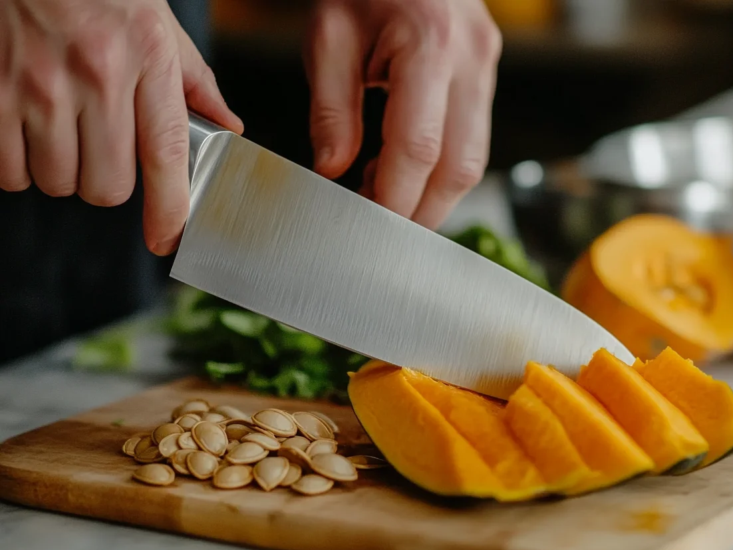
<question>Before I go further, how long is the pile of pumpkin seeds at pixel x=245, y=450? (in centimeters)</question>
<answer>Somewhere around 10.9 cm.</answer>
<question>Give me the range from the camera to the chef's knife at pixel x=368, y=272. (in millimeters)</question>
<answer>Depth: 642 mm.</answer>
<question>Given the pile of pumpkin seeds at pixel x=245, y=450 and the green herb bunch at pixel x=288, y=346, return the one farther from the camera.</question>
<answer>The more distant is the green herb bunch.</answer>
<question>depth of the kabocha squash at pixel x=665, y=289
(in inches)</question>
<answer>It's roughly 31.8 in from the lens.</answer>
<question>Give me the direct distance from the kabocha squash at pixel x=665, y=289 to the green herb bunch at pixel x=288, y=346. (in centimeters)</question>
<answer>About 21.6 cm.</answer>
